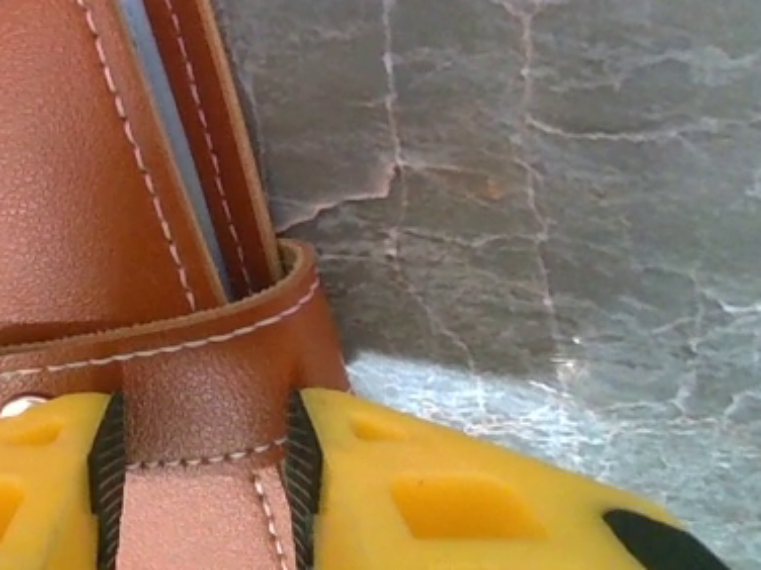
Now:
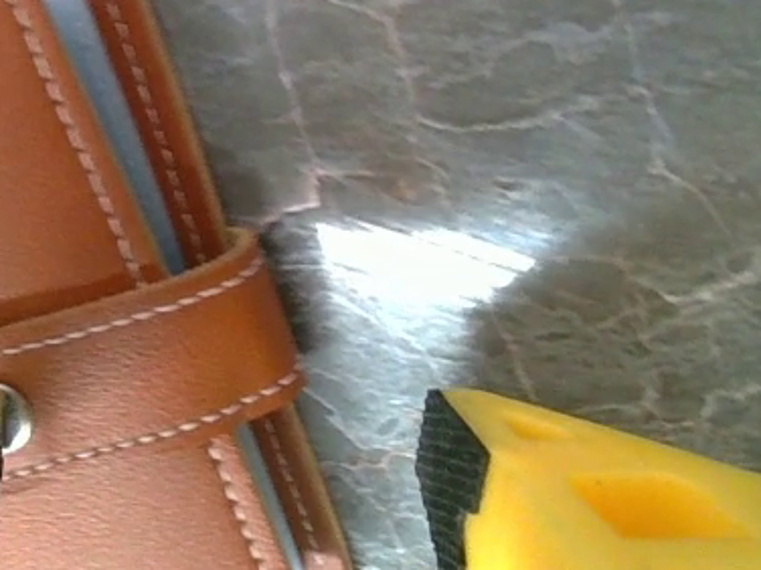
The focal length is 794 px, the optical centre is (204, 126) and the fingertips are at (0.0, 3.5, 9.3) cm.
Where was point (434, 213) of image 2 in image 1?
[516, 214]
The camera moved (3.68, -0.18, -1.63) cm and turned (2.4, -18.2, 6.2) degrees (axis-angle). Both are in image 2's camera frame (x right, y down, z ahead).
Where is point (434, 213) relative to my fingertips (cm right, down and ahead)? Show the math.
In image 1: (516, 214)
Lens distortion: small
With the camera's turn undone = (516, 214) rotated by (-2.4, 18.2, -6.2) degrees = (877, 213)
Parallax in x = 877 - 434 = 443 px
Pixels from centre = 877 - 204 = 673 px
Depth = (focal length · move right - pixels from centre · move ahead) / parallax = (794 · 3.68 - 673 · (-1.63)) / 443 = (2921.92 - (-1096.99)) / 443 = 4018.91 / 443 = 9.1 cm
Right of the camera = (x - centre x) · depth / focal length = (434 - 204) · 9.1 / 794 = 2.6 cm
Down from the camera = (y - centre y) · depth / focal length = (213 - 126) · 9.1 / 794 = 1.0 cm
Offset = (right, down, depth) - fingertips = (2.6, 1.0, 9.1) - (0.0, 3.5, 9.3) = (2.6, -2.5, -0.2) cm
Is that point where the fingertips would close? no
